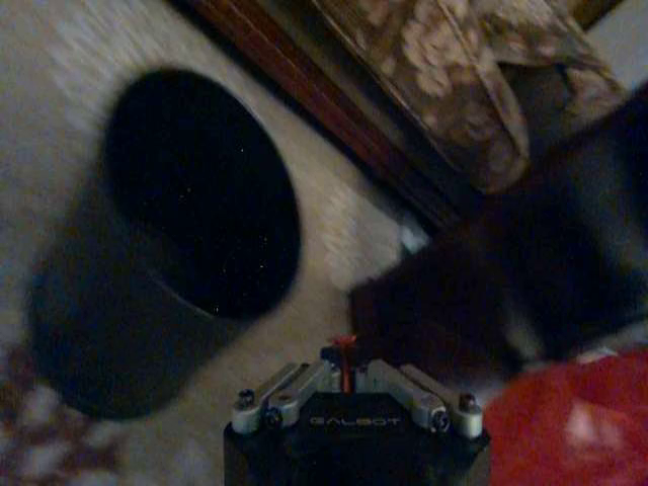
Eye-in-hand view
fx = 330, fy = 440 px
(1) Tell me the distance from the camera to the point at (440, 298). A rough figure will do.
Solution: 68 cm
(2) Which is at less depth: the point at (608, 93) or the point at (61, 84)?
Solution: the point at (61, 84)
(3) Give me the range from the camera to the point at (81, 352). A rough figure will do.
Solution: 35 cm
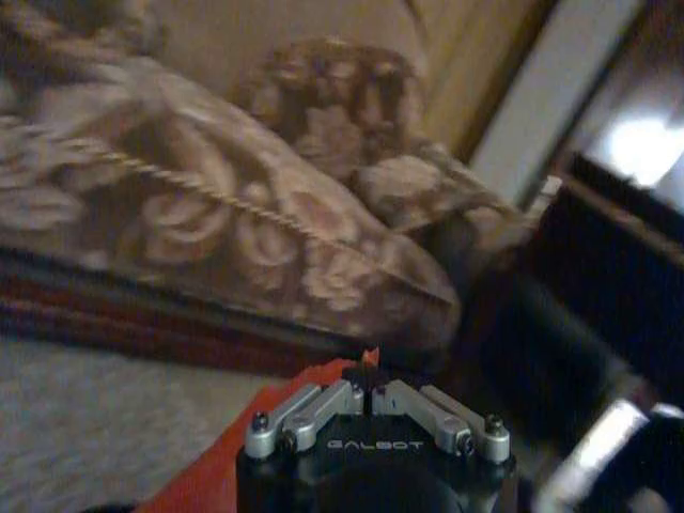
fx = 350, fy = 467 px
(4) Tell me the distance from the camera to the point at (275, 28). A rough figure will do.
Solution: 140 cm
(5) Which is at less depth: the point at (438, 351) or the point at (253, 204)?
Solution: the point at (253, 204)
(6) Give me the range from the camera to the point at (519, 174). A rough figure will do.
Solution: 227 cm
